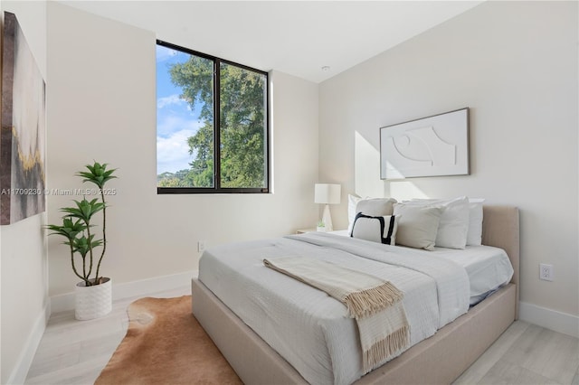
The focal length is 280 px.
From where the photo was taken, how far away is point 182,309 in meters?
2.40

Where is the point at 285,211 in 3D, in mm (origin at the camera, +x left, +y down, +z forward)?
(57, 261, 3947)

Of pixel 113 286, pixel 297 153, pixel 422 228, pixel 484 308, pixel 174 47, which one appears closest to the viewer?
pixel 484 308

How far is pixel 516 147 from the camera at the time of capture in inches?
88.4

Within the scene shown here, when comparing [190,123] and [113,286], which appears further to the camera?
[190,123]

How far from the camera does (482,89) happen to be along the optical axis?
244cm

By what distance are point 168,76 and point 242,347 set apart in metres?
2.99

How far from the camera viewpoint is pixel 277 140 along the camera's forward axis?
152 inches

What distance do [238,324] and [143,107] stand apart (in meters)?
2.43

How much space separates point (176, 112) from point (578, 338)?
160 inches

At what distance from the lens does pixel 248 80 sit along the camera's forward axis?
3.77 m

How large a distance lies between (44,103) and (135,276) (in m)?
1.72

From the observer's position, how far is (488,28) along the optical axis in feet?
7.86

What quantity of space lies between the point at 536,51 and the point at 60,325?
4.23m

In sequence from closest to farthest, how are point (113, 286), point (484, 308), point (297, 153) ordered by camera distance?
point (484, 308) → point (113, 286) → point (297, 153)

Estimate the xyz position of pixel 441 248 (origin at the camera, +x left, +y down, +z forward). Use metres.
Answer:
(-1.17, 0.44, 2.17)

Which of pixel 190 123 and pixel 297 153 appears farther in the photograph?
pixel 297 153

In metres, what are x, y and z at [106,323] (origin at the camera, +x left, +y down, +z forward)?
(1.43, 1.02, 2.20)

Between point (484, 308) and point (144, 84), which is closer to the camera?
point (484, 308)

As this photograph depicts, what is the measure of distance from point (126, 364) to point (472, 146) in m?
3.08

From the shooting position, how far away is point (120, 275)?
8.98 ft

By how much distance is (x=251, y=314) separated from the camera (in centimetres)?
144

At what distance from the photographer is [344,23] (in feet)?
9.13
